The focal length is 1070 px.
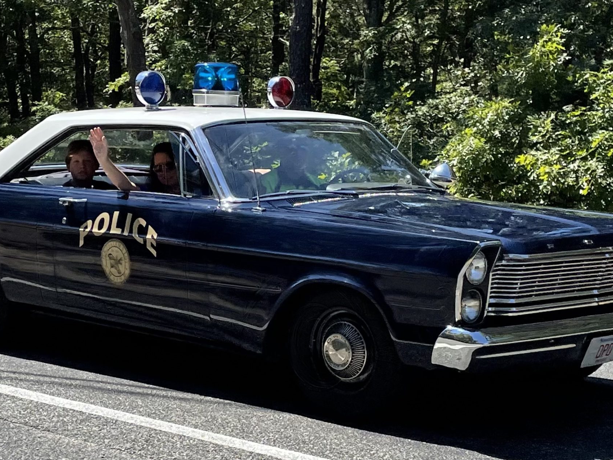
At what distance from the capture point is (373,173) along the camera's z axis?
622cm

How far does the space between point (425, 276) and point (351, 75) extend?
32.1 meters

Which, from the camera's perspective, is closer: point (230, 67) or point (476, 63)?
point (230, 67)

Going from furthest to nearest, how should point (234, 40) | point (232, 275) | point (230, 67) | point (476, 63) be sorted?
point (234, 40) > point (476, 63) > point (230, 67) > point (232, 275)

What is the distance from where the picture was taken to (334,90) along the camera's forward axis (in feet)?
118

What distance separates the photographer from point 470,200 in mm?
6235

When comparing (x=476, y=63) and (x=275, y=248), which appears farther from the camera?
(x=476, y=63)

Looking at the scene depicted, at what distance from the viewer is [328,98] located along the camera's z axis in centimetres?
3583

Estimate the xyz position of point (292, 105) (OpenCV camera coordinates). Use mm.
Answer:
(-321, -2784, 23847)

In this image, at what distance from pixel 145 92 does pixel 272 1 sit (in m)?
30.3

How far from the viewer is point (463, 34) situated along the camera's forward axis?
28.6 metres

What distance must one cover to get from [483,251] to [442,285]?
0.23 m

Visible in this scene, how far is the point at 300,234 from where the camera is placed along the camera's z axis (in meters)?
5.13

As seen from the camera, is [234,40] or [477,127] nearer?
[477,127]

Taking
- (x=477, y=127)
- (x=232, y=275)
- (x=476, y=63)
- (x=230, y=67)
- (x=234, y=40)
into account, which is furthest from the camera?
(x=234, y=40)

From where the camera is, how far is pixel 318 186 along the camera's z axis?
583cm

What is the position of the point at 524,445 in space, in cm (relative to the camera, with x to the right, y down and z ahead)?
(98, 97, 483)

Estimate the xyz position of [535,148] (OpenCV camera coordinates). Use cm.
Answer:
(328, -117, 1539)

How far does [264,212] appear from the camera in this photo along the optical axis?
539 centimetres

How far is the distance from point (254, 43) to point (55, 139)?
29.1 meters

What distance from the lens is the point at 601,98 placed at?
49.0ft

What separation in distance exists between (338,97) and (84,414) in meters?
30.8

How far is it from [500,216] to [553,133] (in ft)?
33.5
